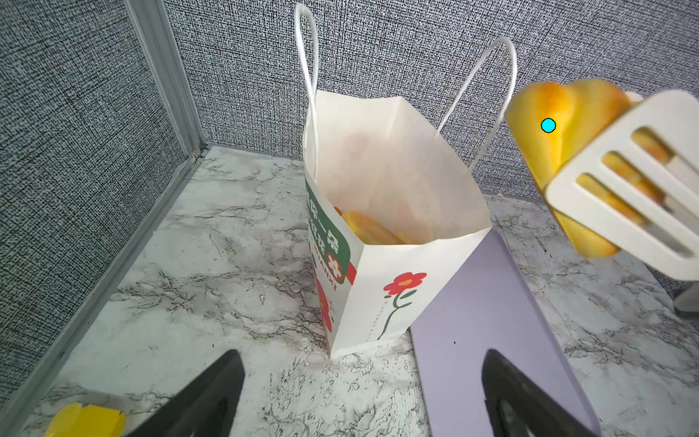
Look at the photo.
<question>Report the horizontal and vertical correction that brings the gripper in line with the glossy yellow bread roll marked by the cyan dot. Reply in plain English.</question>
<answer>Adjust 87 millimetres right and 75 millimetres up.</answer>
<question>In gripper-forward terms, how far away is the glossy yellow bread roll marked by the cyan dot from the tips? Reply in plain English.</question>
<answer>The glossy yellow bread roll marked by the cyan dot is 56 millimetres ahead.</answer>
